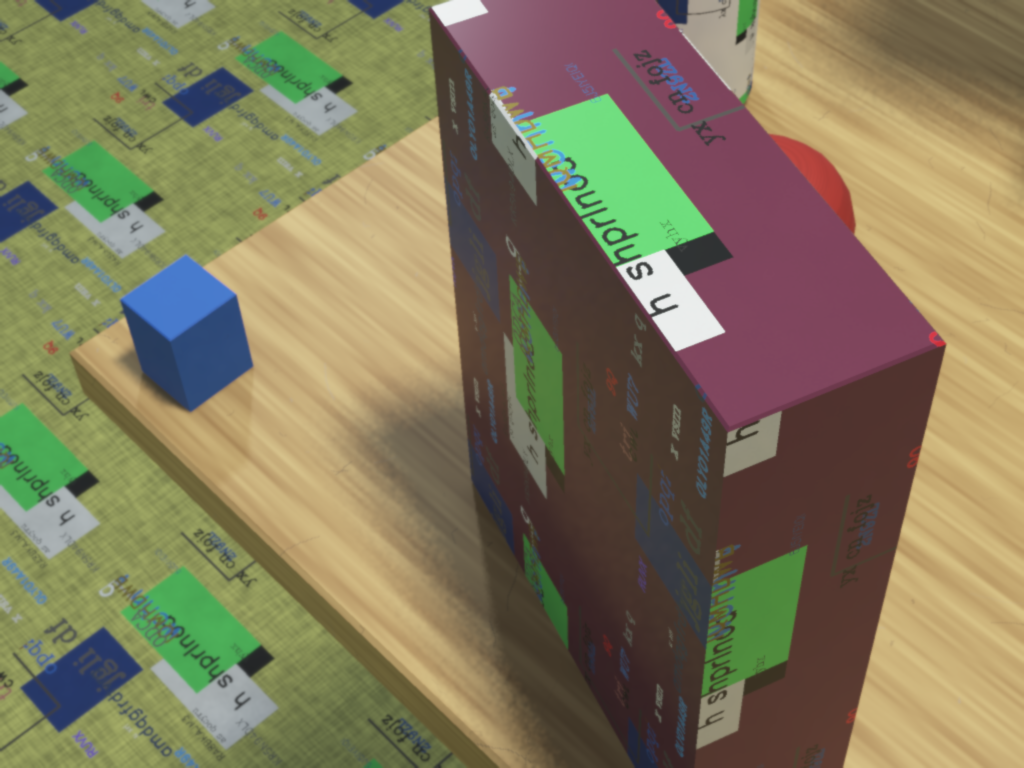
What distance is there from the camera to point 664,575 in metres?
0.46

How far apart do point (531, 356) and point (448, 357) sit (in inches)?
7.23

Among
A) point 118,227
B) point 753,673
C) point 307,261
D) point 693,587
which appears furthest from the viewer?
point 118,227

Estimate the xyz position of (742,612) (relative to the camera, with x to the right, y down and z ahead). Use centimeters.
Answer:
(6.0, 5.9, 44.4)

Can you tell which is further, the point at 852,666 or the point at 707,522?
the point at 852,666

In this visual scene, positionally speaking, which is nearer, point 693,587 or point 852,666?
point 693,587

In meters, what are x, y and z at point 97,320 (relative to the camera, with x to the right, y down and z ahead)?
(-0.455, -0.070, 1.883)

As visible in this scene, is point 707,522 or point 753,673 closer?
point 707,522

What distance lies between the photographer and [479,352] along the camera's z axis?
564mm

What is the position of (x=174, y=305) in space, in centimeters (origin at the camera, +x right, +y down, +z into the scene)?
(-12.8, -3.0, 65.1)

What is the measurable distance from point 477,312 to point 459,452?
0.12 metres

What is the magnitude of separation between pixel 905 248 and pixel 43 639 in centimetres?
113.4

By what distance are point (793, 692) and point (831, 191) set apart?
0.23 m

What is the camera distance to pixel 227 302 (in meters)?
0.65

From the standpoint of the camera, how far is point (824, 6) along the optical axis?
81.9cm

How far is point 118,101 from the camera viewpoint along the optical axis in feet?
6.94

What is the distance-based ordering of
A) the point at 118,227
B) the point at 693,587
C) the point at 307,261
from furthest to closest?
the point at 118,227 > the point at 307,261 > the point at 693,587

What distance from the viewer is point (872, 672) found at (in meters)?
0.59

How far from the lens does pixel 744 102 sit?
0.77 meters

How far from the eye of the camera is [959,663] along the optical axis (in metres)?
0.59

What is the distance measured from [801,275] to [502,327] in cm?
13.9

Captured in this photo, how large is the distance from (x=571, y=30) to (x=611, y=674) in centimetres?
20.9

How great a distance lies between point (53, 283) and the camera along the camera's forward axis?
1.92 m
